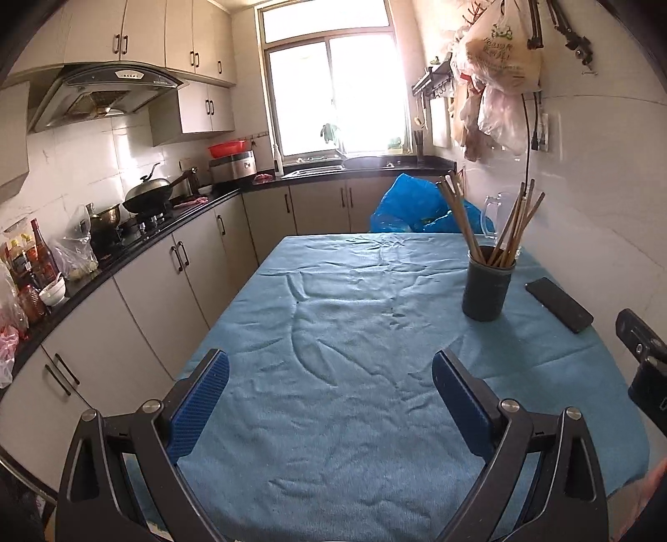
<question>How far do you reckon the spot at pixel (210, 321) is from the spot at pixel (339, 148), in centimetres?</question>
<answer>About 151.1 centimetres</answer>
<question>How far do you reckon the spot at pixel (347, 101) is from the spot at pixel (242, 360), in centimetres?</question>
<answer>About 217.8 centimetres</answer>
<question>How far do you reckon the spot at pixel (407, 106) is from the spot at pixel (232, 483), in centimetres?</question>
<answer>About 229.0 centimetres</answer>
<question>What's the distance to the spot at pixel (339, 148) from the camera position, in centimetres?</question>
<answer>About 177.8 centimetres</answer>
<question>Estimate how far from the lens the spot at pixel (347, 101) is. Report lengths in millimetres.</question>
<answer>About 1783 millimetres</answer>
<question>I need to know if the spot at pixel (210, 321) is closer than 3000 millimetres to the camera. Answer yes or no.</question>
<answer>Yes</answer>
